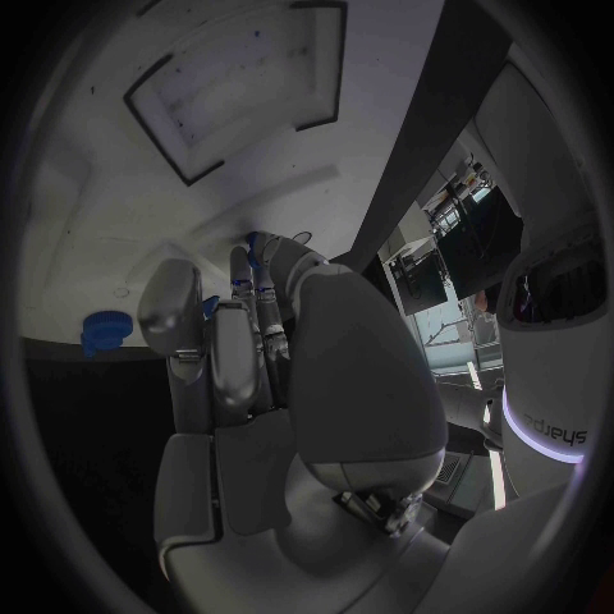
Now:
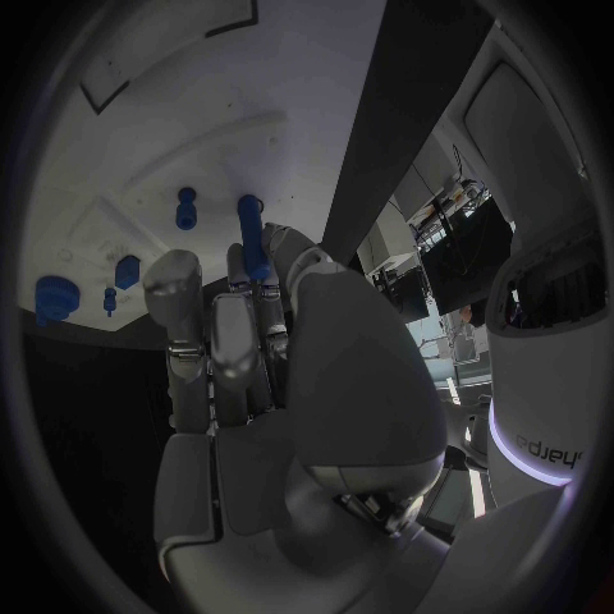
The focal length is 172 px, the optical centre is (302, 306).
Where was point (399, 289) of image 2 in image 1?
[417, 275]
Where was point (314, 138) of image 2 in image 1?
[355, 179]
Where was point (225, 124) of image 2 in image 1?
[290, 179]
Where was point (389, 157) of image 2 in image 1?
[411, 178]
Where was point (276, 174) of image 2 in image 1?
[324, 209]
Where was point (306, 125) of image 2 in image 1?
[350, 171]
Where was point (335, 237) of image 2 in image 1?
[362, 243]
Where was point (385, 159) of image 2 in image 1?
[408, 180]
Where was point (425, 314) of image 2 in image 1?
[443, 298]
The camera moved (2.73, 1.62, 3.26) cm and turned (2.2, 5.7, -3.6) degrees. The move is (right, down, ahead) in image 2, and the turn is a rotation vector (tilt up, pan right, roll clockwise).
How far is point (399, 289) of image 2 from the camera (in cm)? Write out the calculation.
In image 1: (417, 275)
Lens distortion: too large to triangulate
Depth ≈ 154.6 cm
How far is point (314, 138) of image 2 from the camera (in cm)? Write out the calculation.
In image 1: (355, 179)
Lens distortion: too large to triangulate
Depth ≈ 9.6 cm
